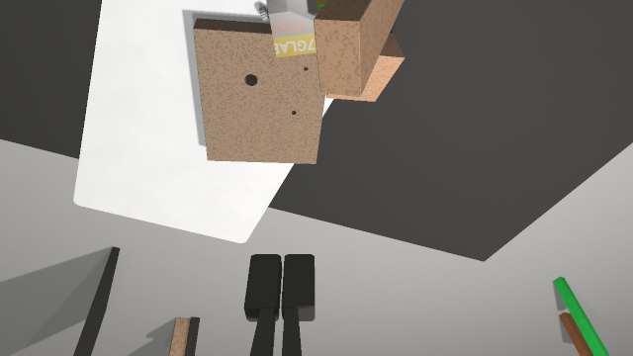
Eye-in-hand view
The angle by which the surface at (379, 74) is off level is 33 degrees.
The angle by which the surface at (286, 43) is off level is 0 degrees.
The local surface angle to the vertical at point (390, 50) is 0 degrees.
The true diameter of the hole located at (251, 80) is 1.5 cm.
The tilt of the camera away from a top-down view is 44 degrees.
